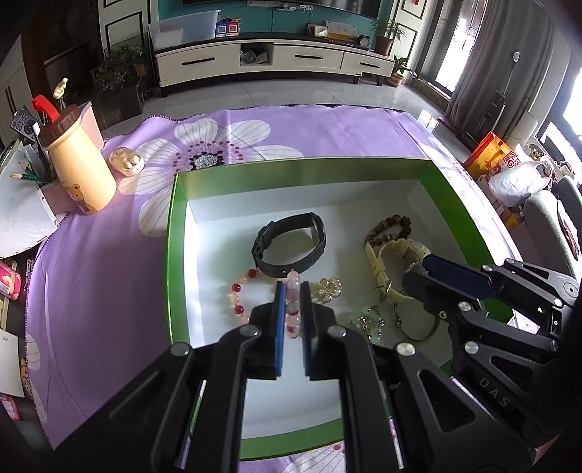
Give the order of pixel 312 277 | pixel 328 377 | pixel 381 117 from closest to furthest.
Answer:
pixel 328 377, pixel 312 277, pixel 381 117

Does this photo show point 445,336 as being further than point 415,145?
No

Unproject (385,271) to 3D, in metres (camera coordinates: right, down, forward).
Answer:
(0.099, 0.043, 0.217)

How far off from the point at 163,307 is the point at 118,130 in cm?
154.7

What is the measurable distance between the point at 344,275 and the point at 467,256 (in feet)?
0.476

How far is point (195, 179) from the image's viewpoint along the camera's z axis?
0.176m

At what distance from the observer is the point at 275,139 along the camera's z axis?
32.4 cm

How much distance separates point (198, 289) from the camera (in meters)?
0.187

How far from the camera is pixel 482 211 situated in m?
0.305

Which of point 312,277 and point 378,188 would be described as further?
point 378,188

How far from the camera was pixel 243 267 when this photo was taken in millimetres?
206

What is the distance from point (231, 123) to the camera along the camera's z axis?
0.339m

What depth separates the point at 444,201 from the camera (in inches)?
8.49

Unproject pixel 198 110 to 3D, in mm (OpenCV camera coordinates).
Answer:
(-588, -764, 1187)

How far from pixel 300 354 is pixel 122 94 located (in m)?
1.690

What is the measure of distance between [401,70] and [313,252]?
107.65 inches

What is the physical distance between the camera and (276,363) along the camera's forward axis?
0.069m
